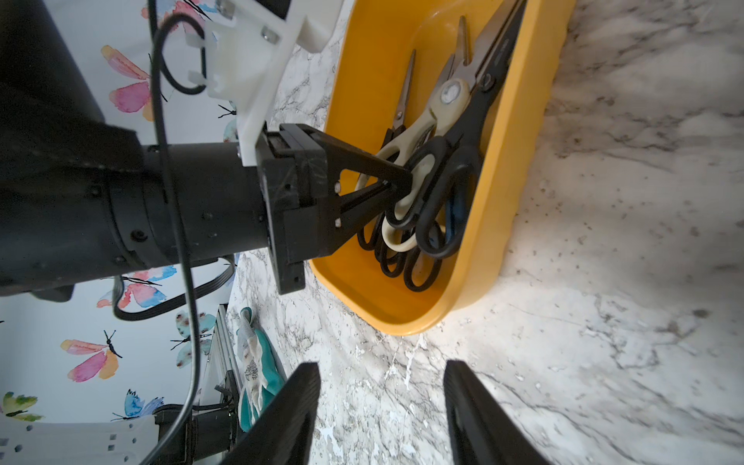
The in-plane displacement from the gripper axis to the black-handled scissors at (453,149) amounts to 0.046m right and 0.059m up.
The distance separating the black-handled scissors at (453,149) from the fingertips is 0.122m.
